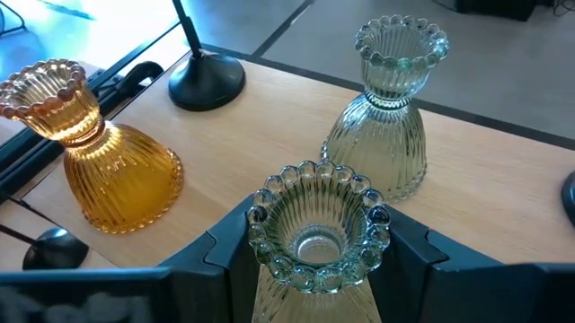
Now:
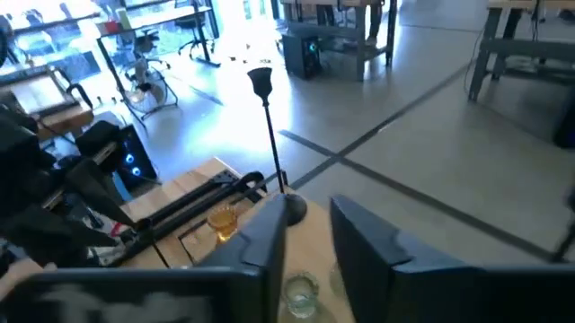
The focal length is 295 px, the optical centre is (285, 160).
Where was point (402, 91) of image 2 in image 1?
out of view
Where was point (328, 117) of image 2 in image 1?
[231, 16]
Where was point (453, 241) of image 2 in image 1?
hidden
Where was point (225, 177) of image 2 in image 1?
[102, 79]
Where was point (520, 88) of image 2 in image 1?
out of view
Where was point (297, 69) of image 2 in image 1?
out of view
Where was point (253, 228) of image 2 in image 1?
on the gripper
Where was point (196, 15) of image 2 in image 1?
out of view
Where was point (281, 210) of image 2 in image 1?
on the gripper
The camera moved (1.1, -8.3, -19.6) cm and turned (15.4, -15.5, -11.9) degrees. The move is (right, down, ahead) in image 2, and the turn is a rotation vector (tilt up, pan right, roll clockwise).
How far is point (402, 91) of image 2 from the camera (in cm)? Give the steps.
Match in image 1: out of view, so can't triangulate
Depth ≈ 288.1 cm
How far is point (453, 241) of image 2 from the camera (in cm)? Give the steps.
Match in image 1: hidden, so can't triangulate
Depth ≈ 147.7 cm
